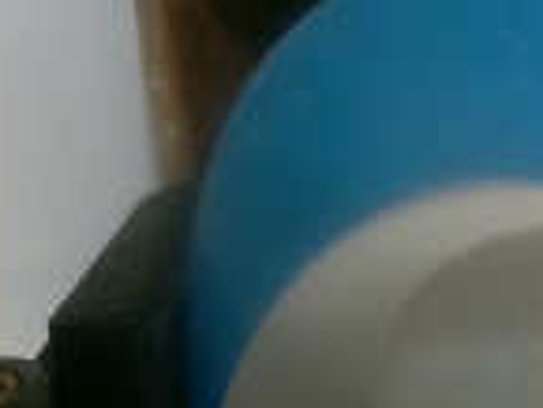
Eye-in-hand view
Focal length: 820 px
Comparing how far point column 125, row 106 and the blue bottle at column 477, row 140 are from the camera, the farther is point column 125, row 106.
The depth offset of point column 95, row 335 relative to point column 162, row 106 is -6.7 centimeters.
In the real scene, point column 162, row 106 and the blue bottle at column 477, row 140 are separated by 8.2 centimeters, point to point.
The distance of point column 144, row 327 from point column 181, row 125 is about 7.4 centimeters.
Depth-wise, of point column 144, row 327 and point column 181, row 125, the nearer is point column 144, row 327.
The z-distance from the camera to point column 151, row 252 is 8.6 centimeters.
